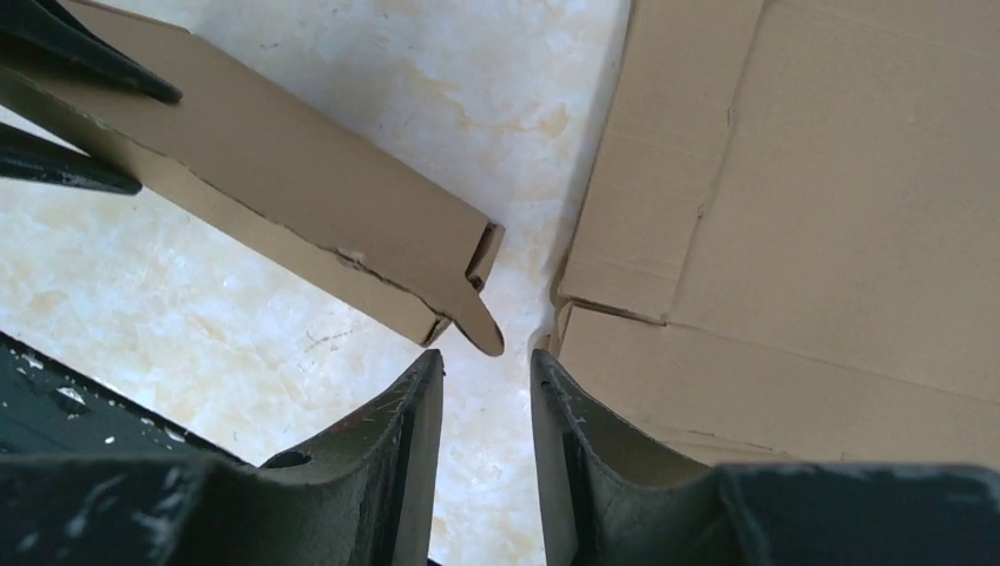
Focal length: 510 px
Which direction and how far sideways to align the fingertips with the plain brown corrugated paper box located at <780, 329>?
Right by 16.5 centimetres.

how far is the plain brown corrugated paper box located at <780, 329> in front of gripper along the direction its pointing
8.9 centimetres.

